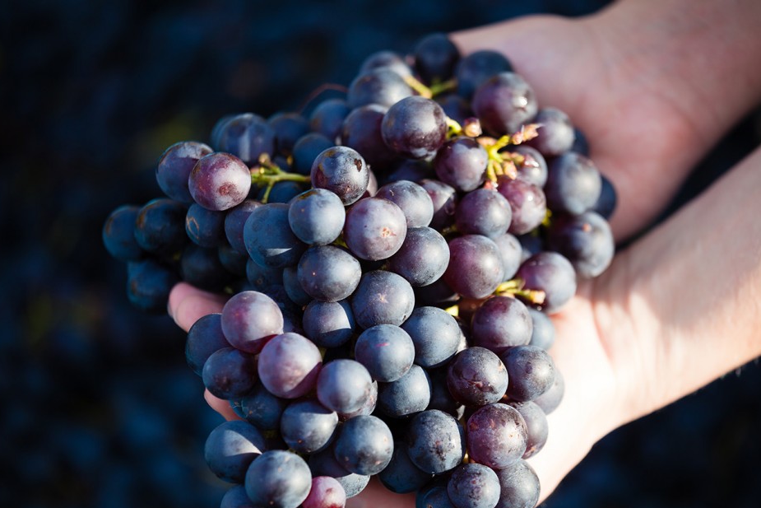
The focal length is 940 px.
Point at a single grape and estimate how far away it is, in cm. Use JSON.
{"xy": [278, 481], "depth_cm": 23.6}
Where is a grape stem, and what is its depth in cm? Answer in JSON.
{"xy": [272, 176], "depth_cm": 27.6}
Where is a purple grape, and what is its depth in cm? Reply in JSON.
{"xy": [435, 442], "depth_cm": 24.7}
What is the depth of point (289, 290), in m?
0.262
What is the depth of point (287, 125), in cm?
30.8
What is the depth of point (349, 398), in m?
0.238
